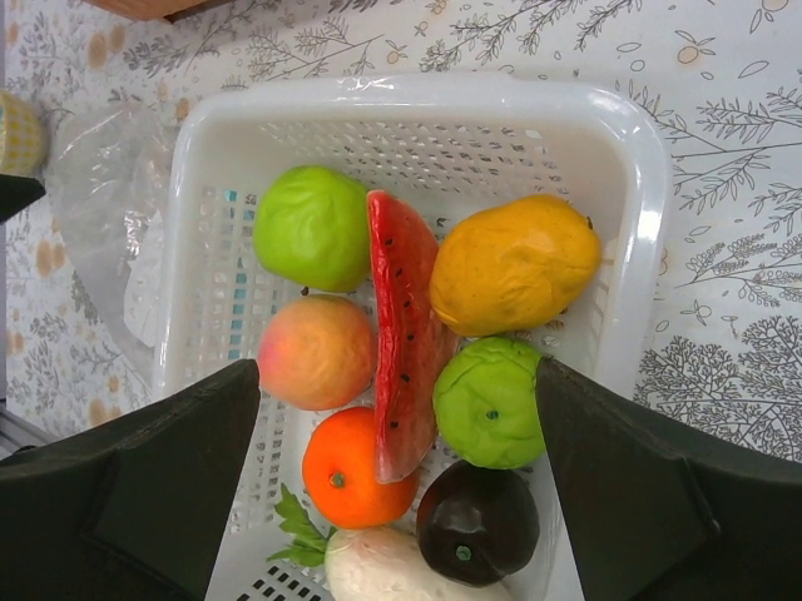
- To get the green apple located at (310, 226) to the watermelon slice, which way does it have to go in the frame: down or up?
- down
- Is the yellow mango narrower than 32mm or not?
- no
- Compared to the yellow mango, is the green apple more to the left or to the right in this photo?
- left
- If the watermelon slice located at (416, 344) marks the destination, how far should the yellow mango located at (514, 263) travel left/right, up/down and forward/back as the camera sees it? Roughly is fine.
- 43mm to the left, 41mm down and 45mm forward
